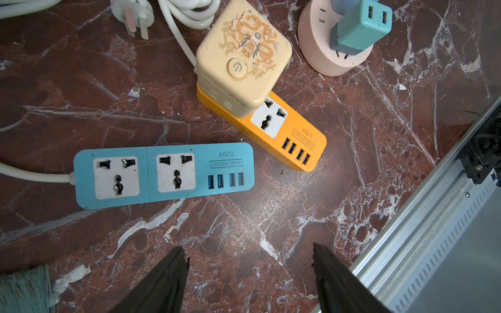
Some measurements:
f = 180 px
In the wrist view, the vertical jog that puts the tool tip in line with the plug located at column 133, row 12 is 127 millimeters up.
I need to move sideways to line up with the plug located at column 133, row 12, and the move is 109 millimeters left.
